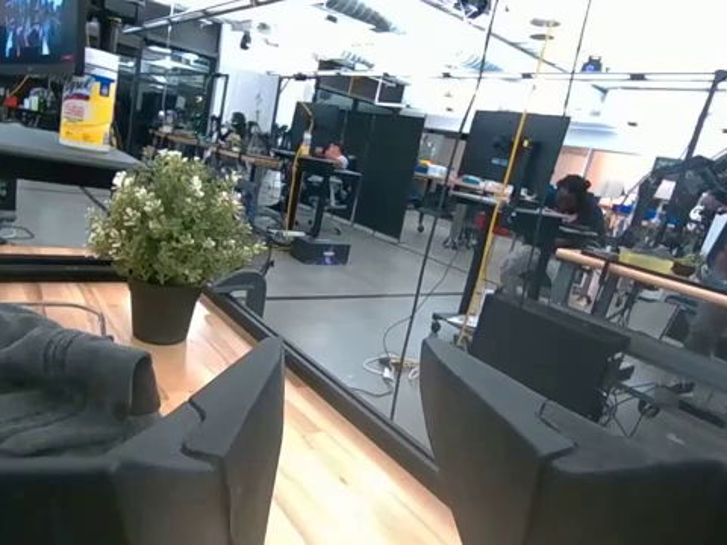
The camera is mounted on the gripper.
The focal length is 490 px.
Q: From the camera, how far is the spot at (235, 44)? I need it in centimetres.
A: 491.3 centimetres
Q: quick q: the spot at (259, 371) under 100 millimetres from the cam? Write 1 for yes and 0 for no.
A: 1
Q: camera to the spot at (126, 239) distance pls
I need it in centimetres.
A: 47.3 centimetres
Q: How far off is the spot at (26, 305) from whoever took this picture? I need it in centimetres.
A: 56.3 centimetres
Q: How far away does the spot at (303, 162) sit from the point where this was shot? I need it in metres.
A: 4.202 metres
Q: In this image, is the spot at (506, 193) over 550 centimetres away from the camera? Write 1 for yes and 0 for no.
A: 0
